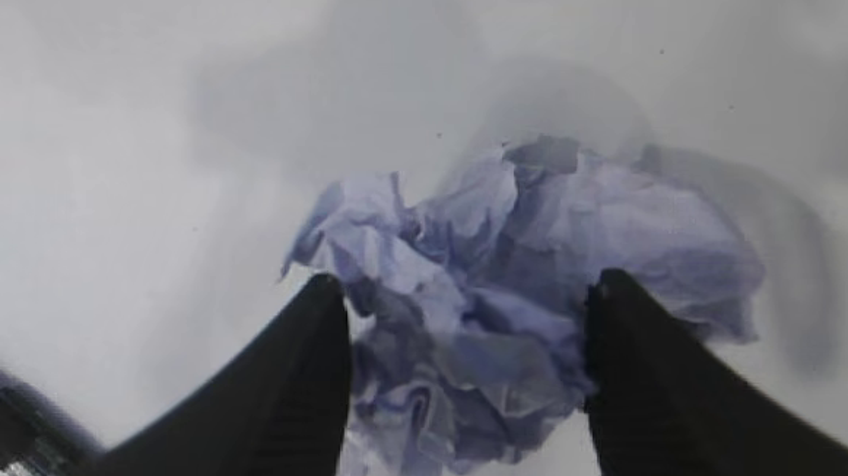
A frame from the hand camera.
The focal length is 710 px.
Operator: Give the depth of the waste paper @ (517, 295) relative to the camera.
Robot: About 11.3 cm
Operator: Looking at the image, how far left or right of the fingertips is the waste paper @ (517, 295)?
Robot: Right by 0.8 cm
